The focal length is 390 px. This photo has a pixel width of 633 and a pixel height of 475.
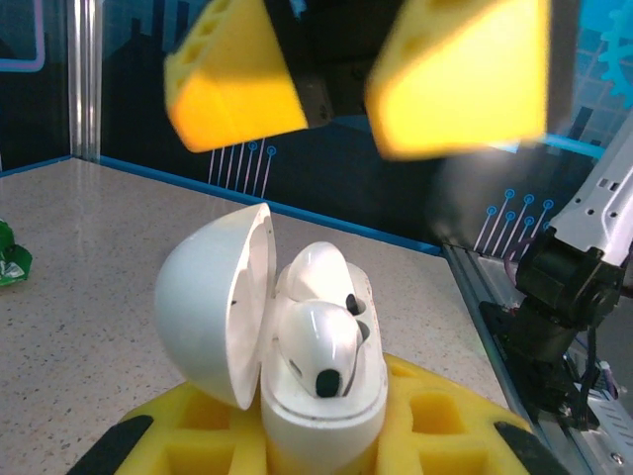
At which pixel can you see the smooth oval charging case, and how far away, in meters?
(321,421), 0.053 meters

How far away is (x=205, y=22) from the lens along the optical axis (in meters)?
0.133

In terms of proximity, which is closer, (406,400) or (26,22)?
(406,400)

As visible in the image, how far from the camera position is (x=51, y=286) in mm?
376

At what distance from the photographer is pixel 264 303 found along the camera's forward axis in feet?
0.235

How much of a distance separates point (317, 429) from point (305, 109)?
13.6cm

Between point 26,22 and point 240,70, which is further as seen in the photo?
point 26,22

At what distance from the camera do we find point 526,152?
67.0cm

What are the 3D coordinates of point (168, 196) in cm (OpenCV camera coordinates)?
(-24.8, -6.8, 64.4)

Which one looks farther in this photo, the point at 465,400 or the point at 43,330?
the point at 43,330

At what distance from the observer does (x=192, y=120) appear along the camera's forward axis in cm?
11.9

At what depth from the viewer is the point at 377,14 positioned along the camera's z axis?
5.54 inches

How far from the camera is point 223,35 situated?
124 mm

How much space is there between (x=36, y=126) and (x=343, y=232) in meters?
0.555

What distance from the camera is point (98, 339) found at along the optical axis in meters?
0.329

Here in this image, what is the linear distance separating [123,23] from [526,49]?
0.790 metres

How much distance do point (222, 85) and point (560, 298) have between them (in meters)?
0.393

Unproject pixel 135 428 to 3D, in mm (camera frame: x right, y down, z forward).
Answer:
(-29, 31, 61)
